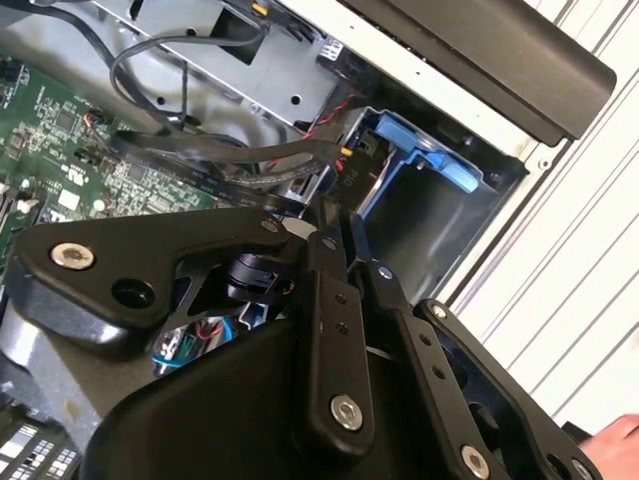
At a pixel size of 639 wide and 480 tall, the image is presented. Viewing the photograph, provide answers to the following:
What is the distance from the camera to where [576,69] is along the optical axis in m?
0.145

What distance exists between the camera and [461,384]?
10.6 centimetres

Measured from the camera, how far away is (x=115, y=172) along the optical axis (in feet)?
0.972

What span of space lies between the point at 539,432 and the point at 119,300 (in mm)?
91

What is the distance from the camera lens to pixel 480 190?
176 millimetres

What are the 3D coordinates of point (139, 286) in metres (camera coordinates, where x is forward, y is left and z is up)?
(0.073, 0.033, -0.009)

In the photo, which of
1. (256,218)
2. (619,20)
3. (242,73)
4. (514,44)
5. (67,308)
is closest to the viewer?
(67,308)

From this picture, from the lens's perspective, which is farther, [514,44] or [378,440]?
[514,44]

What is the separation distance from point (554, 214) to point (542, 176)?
20.5 cm

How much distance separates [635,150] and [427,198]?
203 millimetres

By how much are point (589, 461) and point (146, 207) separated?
0.984ft

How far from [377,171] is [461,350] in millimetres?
88

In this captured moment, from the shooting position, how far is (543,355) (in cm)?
36.8

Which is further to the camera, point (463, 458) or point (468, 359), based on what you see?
point (468, 359)

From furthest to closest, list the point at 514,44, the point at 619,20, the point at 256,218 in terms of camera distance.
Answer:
the point at 619,20
the point at 514,44
the point at 256,218

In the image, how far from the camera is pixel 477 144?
16.3cm

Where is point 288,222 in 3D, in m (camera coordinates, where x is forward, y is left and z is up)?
(0.132, 0.010, 0.005)

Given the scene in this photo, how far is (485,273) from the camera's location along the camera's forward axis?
344 millimetres

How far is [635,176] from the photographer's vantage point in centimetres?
31.7

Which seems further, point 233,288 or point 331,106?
point 331,106

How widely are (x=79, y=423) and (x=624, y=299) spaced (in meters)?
0.429

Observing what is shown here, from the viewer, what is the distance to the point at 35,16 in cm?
27.7

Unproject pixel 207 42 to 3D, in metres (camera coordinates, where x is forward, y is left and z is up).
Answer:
(0.198, 0.056, 0.099)
